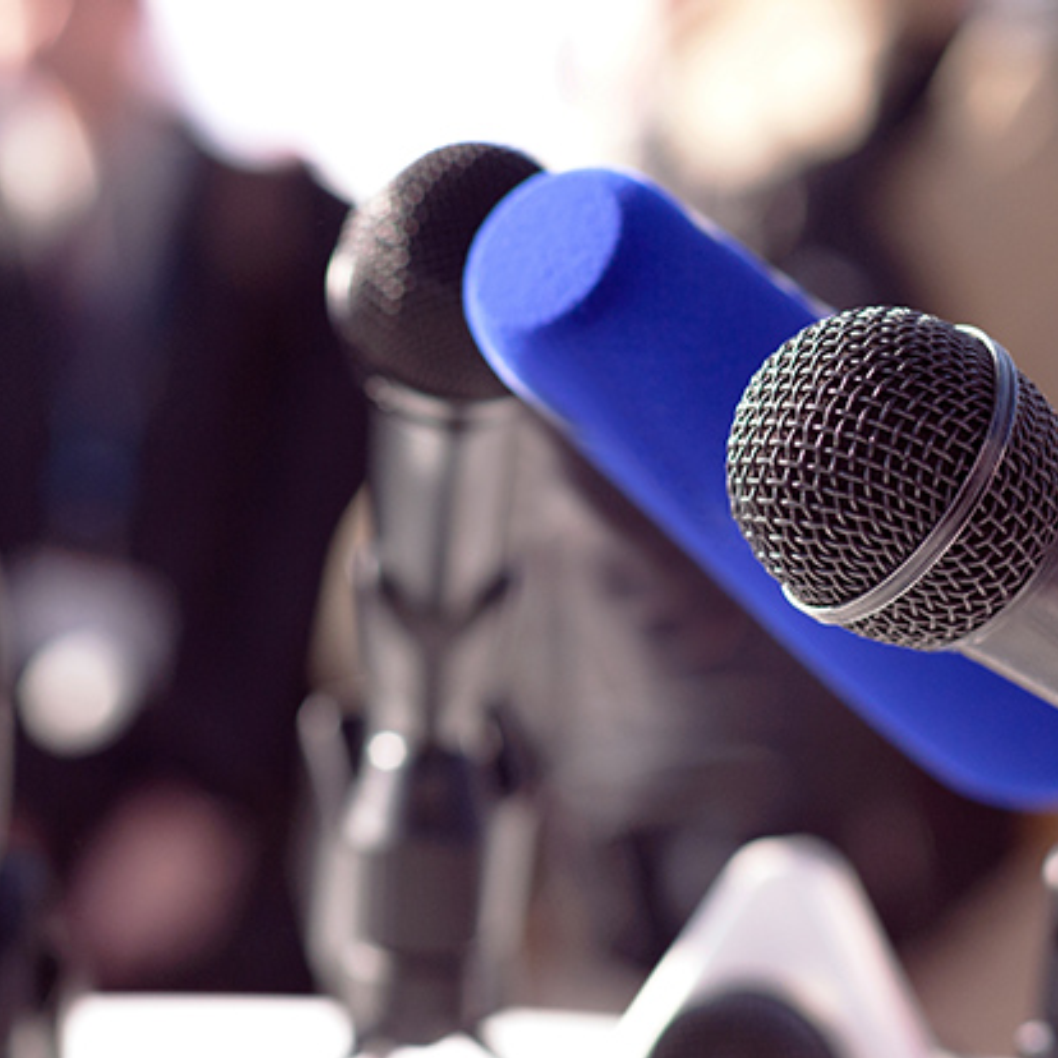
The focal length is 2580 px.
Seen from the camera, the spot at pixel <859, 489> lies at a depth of 385 mm.
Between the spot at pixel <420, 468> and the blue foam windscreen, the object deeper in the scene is the spot at pixel <420, 468>.
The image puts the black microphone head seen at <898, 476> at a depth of 383 mm.
